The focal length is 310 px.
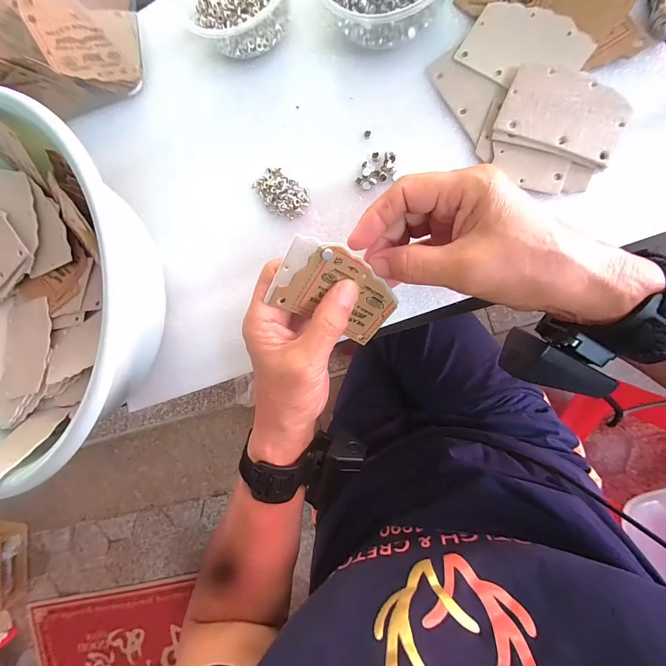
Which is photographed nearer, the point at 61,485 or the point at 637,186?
the point at 637,186

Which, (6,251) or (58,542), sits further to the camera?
(58,542)

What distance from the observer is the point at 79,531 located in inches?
49.35

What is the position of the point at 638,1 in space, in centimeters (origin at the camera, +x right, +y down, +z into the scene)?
(21.9, -23.8, 22.2)

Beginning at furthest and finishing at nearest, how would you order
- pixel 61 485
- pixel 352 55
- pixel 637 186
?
1. pixel 61 485
2. pixel 352 55
3. pixel 637 186

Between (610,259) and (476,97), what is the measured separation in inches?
6.86

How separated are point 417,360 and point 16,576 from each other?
1.953 meters

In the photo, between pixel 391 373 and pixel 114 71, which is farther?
pixel 391 373

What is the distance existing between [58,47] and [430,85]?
0.320 metres

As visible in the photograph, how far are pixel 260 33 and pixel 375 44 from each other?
102 millimetres

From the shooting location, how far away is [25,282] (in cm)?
29.6

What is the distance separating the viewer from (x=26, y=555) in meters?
1.319

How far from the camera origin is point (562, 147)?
0.226m

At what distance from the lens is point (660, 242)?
234 mm

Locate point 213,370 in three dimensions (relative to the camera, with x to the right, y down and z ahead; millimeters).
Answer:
(-114, 36, 297)

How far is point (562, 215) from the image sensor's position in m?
0.234

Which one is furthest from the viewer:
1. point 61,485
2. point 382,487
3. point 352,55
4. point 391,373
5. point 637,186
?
point 61,485

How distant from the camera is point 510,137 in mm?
232

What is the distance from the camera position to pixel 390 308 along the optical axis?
0.714 ft

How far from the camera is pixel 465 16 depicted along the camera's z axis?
24.6cm

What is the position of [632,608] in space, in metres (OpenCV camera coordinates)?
(0.143, 0.131, 0.148)

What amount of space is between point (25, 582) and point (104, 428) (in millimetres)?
782

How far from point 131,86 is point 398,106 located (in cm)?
25.9
